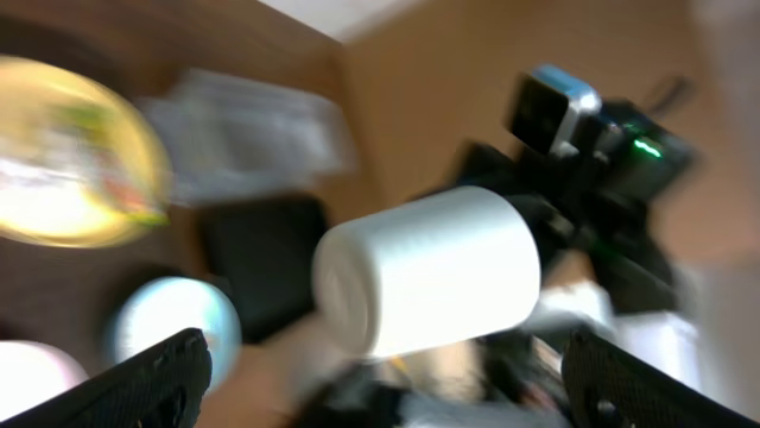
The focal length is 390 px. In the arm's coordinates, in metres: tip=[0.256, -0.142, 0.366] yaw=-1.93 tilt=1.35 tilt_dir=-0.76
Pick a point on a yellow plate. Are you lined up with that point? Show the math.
Yellow plate: at (62, 218)
Going straight down, the gripper lands: left of the picture
Error right in the picture ~ 0.017 m
Error up in the picture ~ 0.190 m
Picture right, in the arm's axes = (cos(yaw), sin(yaw)) = (cos(-1.93), sin(-1.93)) = (-0.352, -0.936)
Picture up, in the arm's axes = (-sin(yaw), cos(yaw)) = (0.936, -0.352)
Move = error right * picture right + error up * picture up = 0.017 * (-0.352, -0.936) + 0.190 * (0.936, -0.352) = (0.172, -0.083) m
New position = tip + move = (0.256, -0.142) + (0.172, -0.083) = (0.428, -0.225) m
Distance to move = sqrt(0.172**2 + (-0.083)**2) = 0.191 m
Lined up (within 0.02 m)? 0.191 >= 0.02, so no
